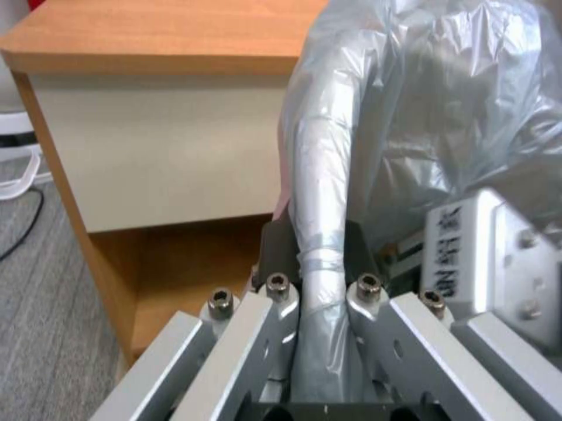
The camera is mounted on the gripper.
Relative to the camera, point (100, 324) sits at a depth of 56.2 cm.
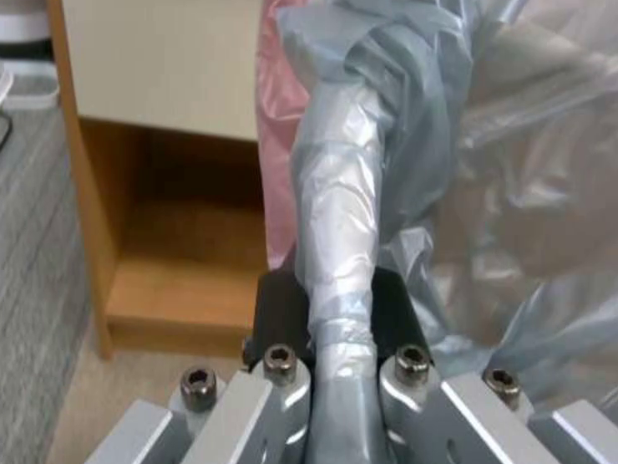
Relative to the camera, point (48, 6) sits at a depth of 31.5 cm.
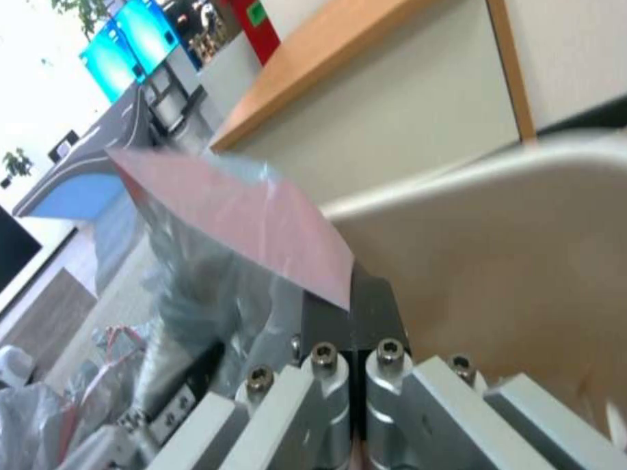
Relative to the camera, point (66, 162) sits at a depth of 407.5 cm.
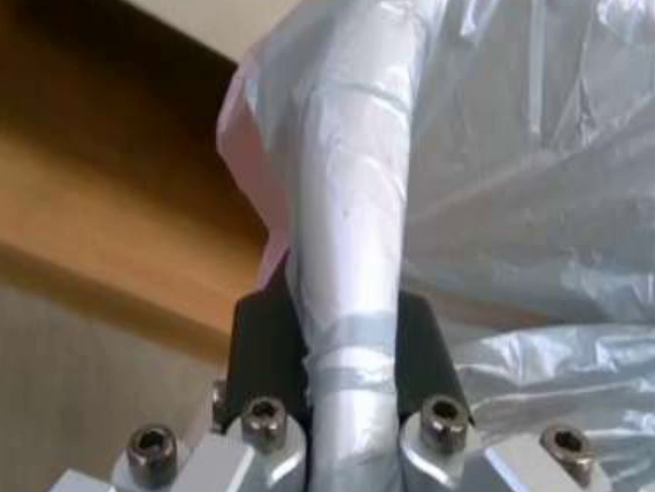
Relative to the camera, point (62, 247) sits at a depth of 44.5 cm.
